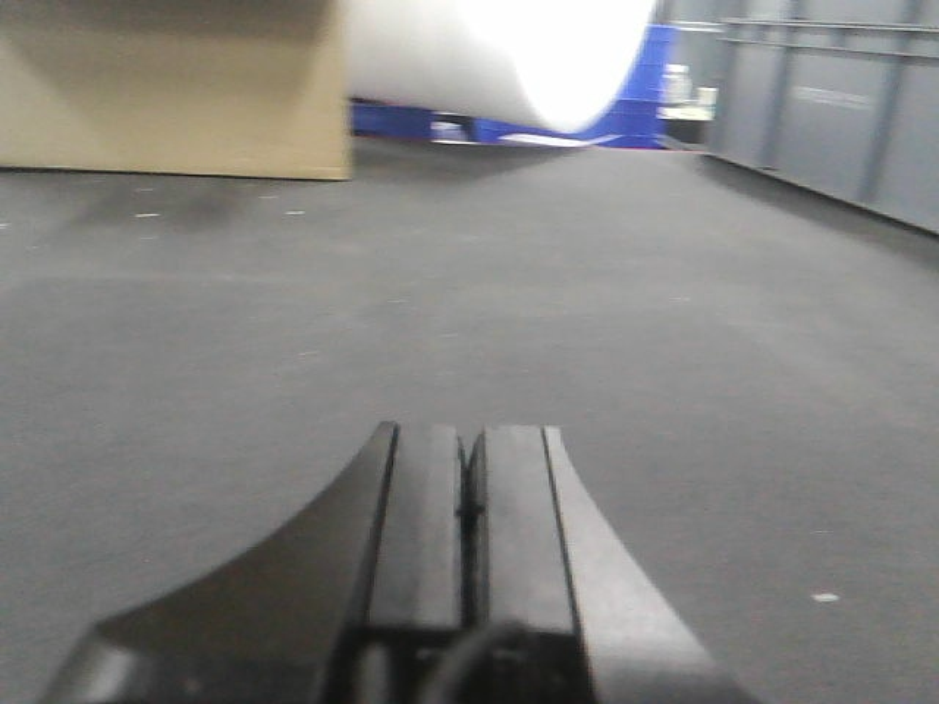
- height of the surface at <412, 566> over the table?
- approx. 153 mm
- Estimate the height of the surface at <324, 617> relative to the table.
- approx. 158 mm
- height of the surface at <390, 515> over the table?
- approx. 152 mm
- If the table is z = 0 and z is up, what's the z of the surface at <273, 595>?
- approx. 156 mm
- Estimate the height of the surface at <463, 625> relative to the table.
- approx. 152 mm
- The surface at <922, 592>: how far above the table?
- approx. 0 mm
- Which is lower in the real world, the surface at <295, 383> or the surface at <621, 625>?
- the surface at <295, 383>
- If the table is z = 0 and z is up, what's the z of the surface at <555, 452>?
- approx. 150 mm
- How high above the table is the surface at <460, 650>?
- approx. 152 mm
